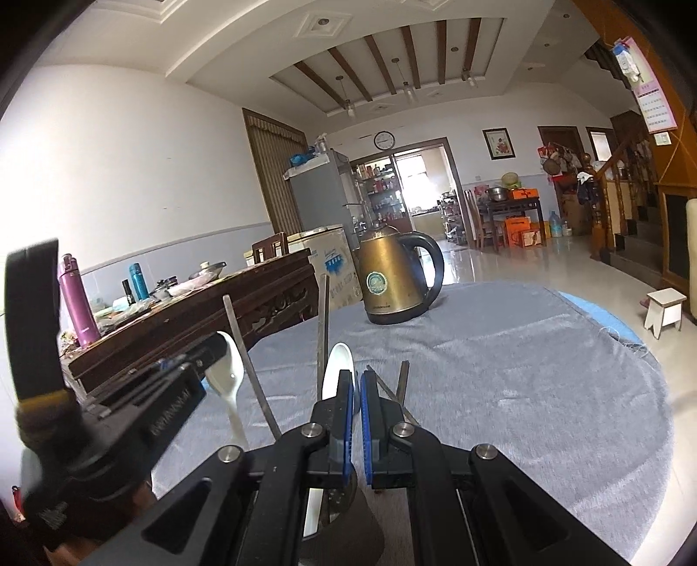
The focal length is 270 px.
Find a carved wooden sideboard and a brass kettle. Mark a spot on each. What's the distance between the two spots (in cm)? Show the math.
Carved wooden sideboard: at (274, 295), depth ≈ 87.9 cm
Brass kettle: at (397, 293), depth ≈ 58.2 cm
Difference in the image plane ≈ 36.3 cm
Depth difference = 87.9 - 58.2 = 29.7 cm
Total distance = √(difference in the image plane² + depth difference²) = √(36.3² + 29.7²) = 46.9 cm
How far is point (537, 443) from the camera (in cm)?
19.4
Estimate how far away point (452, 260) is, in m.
3.696
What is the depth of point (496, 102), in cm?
312.1
